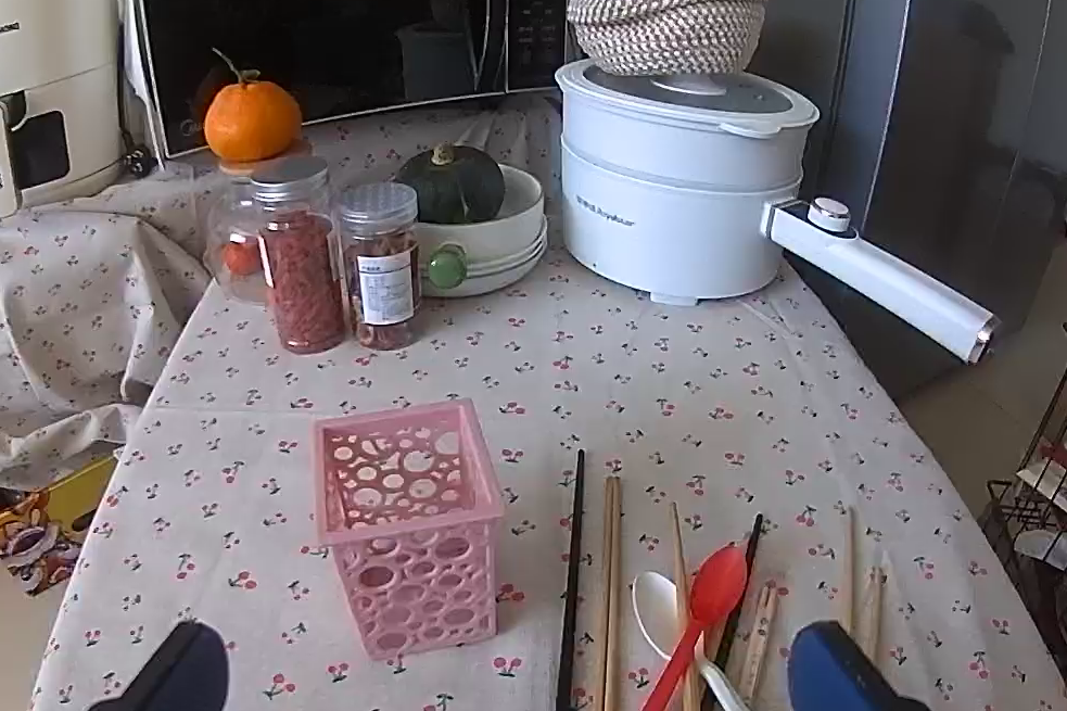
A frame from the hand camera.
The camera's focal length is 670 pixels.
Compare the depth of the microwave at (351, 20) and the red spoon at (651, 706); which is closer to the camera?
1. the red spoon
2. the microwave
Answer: 1
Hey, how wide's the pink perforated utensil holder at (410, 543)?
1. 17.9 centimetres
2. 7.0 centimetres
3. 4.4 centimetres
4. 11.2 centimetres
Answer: 2
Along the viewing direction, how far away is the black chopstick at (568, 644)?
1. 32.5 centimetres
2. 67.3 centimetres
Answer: 1
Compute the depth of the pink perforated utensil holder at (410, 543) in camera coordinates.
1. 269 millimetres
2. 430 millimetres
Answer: 1
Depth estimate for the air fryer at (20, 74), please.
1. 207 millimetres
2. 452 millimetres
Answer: 2
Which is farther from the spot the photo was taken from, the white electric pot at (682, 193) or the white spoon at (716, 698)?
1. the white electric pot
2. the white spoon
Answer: 1
